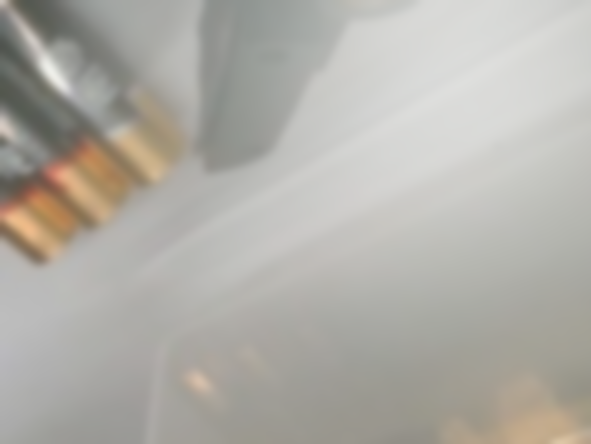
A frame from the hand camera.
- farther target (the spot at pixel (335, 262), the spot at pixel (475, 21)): spot at pixel (335, 262)
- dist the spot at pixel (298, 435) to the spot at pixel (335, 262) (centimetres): 5.9
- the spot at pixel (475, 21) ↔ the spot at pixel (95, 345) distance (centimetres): 10.9
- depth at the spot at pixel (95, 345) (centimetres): 17.1
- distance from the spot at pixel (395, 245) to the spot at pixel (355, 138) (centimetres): 2.8
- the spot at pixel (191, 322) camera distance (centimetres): 16.8
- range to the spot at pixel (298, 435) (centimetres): 19.5
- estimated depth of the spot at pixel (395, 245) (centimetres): 15.8
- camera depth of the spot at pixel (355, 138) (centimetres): 14.1
